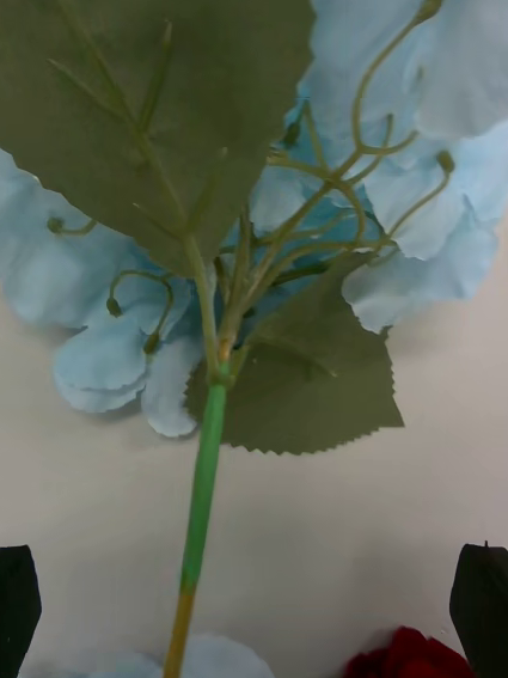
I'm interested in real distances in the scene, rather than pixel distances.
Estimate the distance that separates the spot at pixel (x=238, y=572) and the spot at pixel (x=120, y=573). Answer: roughly 1.7in
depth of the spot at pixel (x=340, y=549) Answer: roughly 7.5in
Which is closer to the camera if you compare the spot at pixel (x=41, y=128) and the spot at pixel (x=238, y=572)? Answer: the spot at pixel (x=41, y=128)
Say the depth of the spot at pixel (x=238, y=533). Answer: roughly 7.0in
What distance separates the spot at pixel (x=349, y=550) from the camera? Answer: roughly 7.5in
